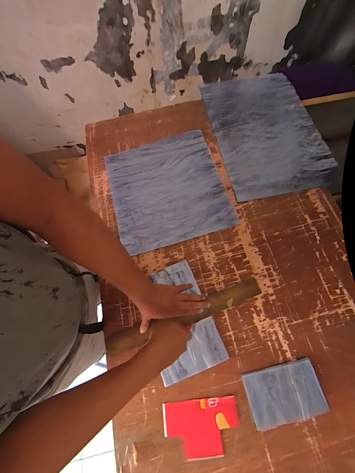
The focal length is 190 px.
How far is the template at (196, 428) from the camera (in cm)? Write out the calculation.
Edges: (163, 423), (239, 423)
Physical span ≈ 17.2 cm
Apparent span = 239 − 163 = 76 px
Depth = focal length × physical span ÷ apparent span = 190 × 17.2 ÷ 76 = 43.0 cm
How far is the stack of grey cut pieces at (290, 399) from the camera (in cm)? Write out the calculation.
Edges: (248, 404), (320, 385)
Physical span ≈ 17.2 cm
Apparent span = √((320 − 248)² + (404 − 385)²) = 74 px
Depth = focal length × physical span ÷ apparent span = 190 × 17.2 ÷ 74 = 44.2 cm
